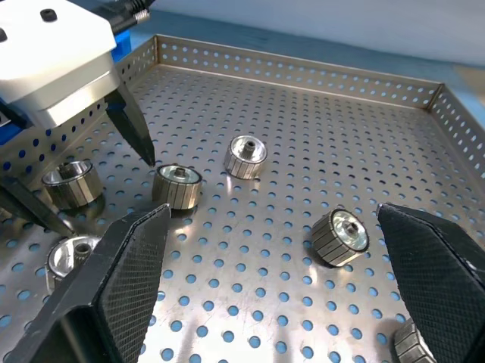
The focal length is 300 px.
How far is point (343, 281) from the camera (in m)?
0.205
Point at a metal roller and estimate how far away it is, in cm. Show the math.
Position in the image: (177, 183)
Opposite edges: (153, 183), (199, 190)
Span in the image = √((199 − 153)² + (190 − 183)²) = 47 px
Actual span ≈ 3.5 cm
Distance = focal length × actual span / span in the image = 300 × 3.5 / 47 = 22.3 cm
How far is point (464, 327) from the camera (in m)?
0.062
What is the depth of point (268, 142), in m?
0.321
